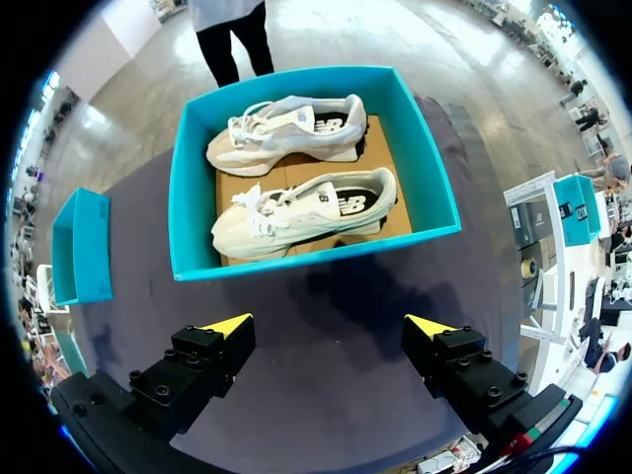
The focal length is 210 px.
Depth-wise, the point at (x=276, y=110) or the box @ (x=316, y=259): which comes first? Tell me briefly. Pretty sure it's the box @ (x=316, y=259).
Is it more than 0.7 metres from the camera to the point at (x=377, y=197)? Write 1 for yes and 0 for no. 0
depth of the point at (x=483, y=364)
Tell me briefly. Somewhere near 0.051 metres.
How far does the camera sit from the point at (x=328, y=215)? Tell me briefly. The depth is 0.256 metres.
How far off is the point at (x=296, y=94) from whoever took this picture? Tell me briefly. I'd say 0.299 metres.
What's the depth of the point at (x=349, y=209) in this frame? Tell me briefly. About 0.308 metres from the camera.
